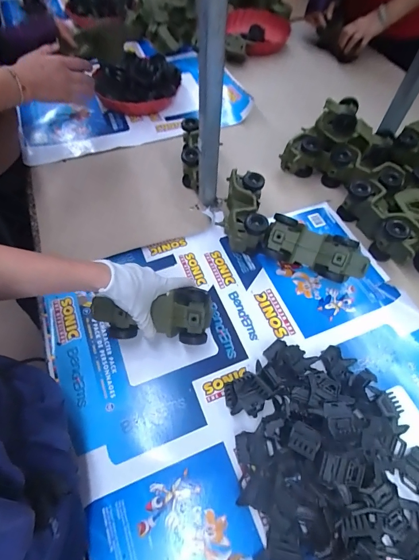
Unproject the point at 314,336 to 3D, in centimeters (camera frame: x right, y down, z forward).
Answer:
(18.3, 9.8, 56.5)

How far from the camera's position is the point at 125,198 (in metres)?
0.764

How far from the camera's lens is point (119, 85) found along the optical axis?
0.861 meters

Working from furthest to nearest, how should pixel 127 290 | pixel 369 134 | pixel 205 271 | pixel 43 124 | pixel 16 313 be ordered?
1. pixel 16 313
2. pixel 43 124
3. pixel 369 134
4. pixel 205 271
5. pixel 127 290

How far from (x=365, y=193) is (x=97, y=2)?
3.503 feet

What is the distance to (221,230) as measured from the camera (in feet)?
2.193

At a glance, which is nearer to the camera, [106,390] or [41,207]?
[106,390]

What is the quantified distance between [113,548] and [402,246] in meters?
0.655

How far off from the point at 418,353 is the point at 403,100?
53.4cm

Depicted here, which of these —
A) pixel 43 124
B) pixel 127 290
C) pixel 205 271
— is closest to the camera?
pixel 127 290

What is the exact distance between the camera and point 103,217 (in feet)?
2.539

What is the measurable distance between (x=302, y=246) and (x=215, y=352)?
24.5 cm

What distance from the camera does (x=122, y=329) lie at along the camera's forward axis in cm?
51.3

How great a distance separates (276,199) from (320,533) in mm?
674

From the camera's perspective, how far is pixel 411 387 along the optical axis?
0.528m

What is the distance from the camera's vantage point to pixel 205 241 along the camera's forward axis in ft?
2.201

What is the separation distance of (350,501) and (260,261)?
15.85 inches

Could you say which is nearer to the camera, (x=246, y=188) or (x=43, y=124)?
(x=246, y=188)

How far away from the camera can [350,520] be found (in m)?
0.381

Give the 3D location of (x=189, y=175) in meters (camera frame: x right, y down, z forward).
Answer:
(-0.044, -0.230, 0.720)

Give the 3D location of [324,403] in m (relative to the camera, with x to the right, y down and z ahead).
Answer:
(0.163, 0.175, 0.462)

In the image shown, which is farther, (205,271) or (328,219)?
(328,219)

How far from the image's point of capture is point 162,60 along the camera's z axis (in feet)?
2.884
